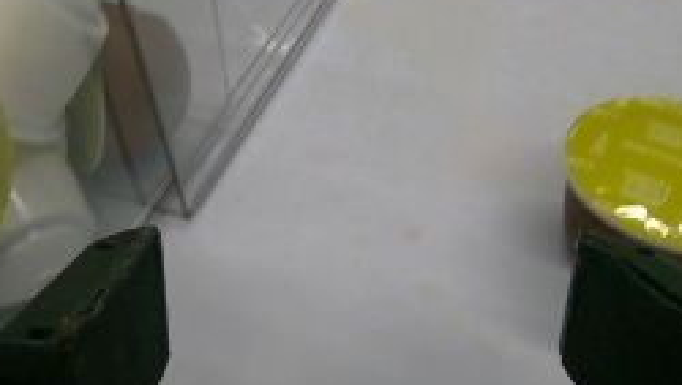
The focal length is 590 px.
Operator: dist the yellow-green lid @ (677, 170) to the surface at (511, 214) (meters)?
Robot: Roughly 0.049 meters
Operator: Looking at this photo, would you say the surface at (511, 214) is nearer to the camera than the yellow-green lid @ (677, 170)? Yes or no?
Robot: No
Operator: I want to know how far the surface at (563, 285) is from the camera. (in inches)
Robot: Roughly 6.7 inches
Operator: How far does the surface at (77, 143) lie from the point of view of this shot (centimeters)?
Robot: Roughly 15.5 centimeters
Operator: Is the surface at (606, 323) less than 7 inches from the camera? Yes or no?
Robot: Yes
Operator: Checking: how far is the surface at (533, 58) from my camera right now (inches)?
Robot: Roughly 9.5 inches
